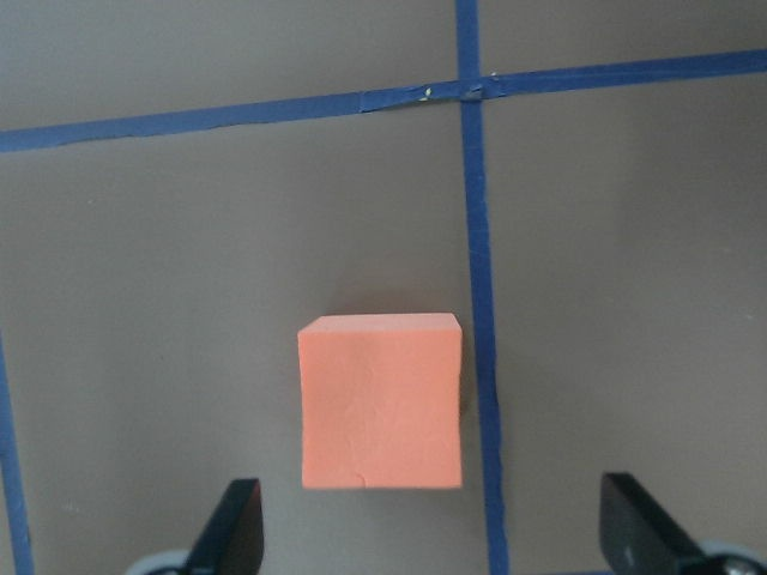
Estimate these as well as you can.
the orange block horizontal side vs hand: Left
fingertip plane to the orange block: 47 millimetres
